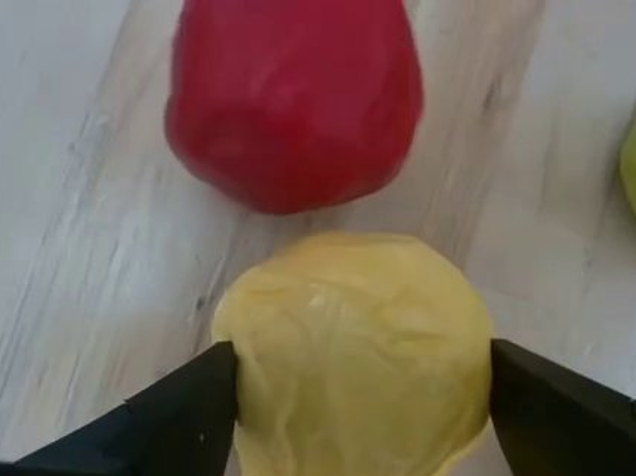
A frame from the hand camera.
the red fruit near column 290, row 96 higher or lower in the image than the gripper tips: Higher.
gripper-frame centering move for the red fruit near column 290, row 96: 0.017 m to the left / 0.055 m up.
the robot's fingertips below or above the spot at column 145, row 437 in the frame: Above.
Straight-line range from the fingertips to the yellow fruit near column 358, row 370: 0.016 m.
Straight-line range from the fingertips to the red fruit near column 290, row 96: 0.058 m.
